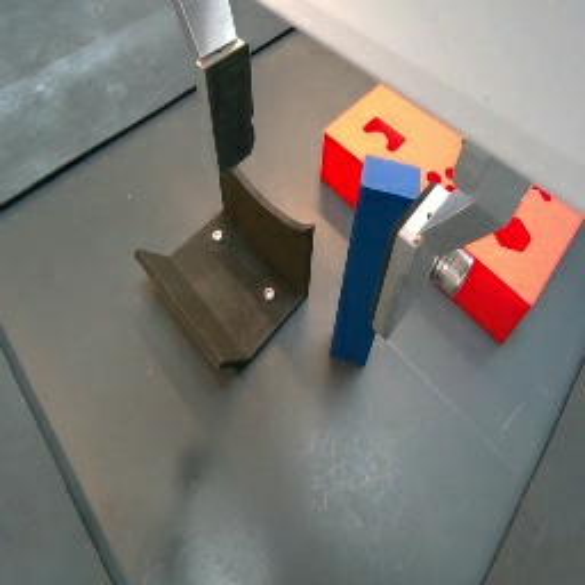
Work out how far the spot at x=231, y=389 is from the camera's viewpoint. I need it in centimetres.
30
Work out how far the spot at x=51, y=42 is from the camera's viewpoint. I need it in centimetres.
44
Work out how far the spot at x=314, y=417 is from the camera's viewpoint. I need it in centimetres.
29
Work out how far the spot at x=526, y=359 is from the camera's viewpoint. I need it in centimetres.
32
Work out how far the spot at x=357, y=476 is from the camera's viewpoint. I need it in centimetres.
27
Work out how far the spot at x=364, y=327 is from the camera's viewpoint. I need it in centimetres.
27
